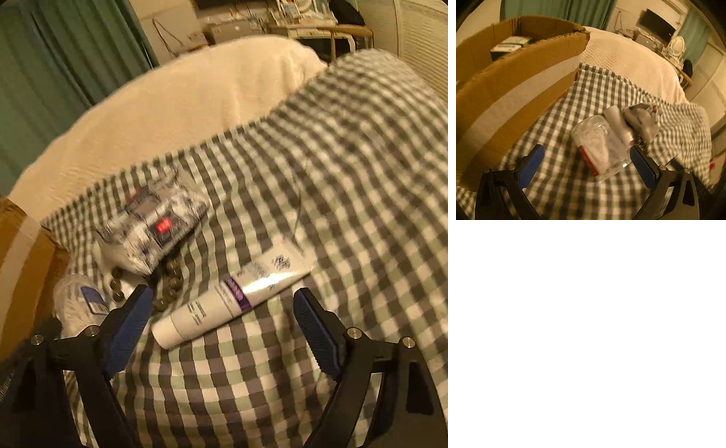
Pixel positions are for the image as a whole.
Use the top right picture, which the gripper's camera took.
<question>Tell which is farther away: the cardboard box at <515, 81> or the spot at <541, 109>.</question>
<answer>The spot at <541, 109></answer>
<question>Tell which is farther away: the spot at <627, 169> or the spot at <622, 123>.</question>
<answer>The spot at <622, 123></answer>
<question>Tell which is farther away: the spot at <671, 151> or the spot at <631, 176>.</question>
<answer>The spot at <671, 151></answer>
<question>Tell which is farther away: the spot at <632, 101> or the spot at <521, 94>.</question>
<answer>The spot at <632, 101></answer>
